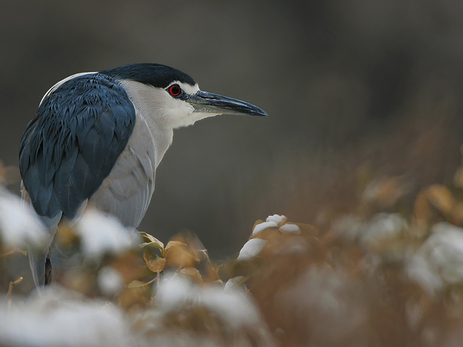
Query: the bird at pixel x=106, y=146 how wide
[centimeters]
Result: Approximately 21.2 centimeters.
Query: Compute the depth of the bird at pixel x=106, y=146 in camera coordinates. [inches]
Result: Approximately 47.3 inches.
